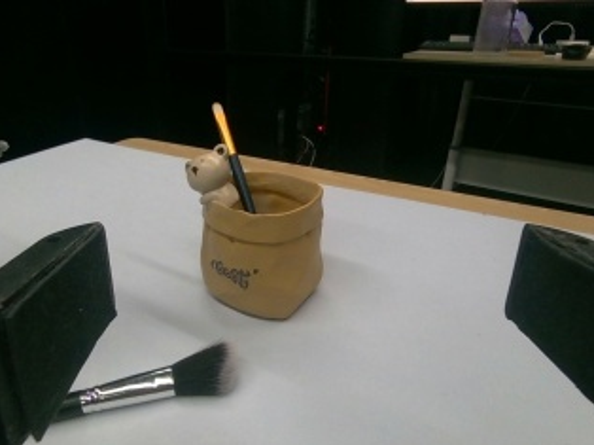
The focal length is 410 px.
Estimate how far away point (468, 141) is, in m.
1.63
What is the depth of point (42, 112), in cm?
128.1
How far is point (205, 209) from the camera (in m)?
0.26
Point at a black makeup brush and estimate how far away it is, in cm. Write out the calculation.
Pixel: (199, 375)
Edges: (67, 420), (232, 364)
Size in pixels = sqrt((232 - 67)**2 + (420 - 364)**2) = 174 px
Physical size ~ 8.7 cm
Depth = focal length * physical size / size in pixels = 410 * 8.7 / 174 = 20.5 cm
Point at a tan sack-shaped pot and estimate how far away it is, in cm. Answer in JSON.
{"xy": [260, 249], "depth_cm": 24.3}
